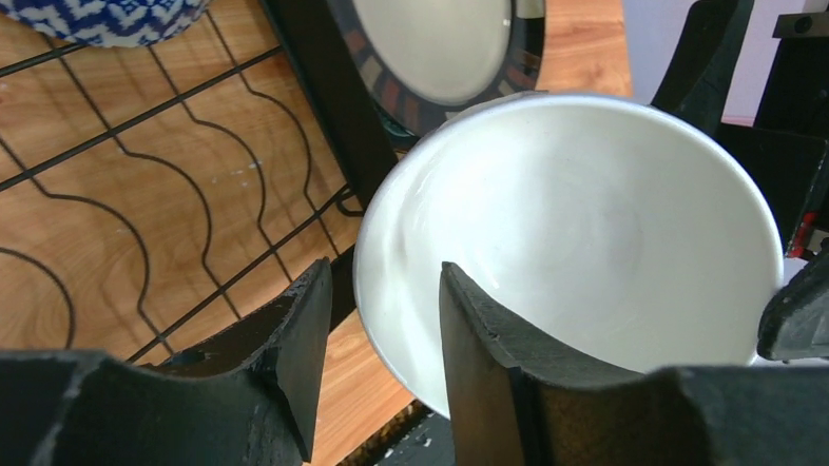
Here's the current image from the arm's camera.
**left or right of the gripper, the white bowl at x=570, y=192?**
right

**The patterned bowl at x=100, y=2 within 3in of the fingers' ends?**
No

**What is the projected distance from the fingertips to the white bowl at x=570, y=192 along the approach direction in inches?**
0.8

